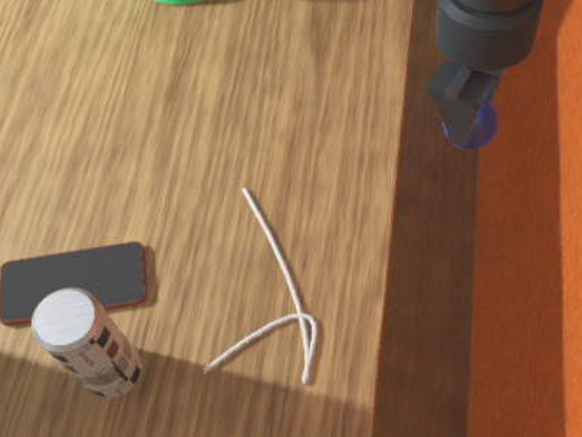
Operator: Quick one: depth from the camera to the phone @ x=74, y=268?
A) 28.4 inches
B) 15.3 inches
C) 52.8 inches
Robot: A
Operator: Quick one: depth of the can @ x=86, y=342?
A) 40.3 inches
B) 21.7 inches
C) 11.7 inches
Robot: B
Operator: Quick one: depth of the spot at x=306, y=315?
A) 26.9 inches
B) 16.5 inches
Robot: A
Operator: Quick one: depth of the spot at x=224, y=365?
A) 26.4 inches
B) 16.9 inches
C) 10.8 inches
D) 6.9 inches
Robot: A
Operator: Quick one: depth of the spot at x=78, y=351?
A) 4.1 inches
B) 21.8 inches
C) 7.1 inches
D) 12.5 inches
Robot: B
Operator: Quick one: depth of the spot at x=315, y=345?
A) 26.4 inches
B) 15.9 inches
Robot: A
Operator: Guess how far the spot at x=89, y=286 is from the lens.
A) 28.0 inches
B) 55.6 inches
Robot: A
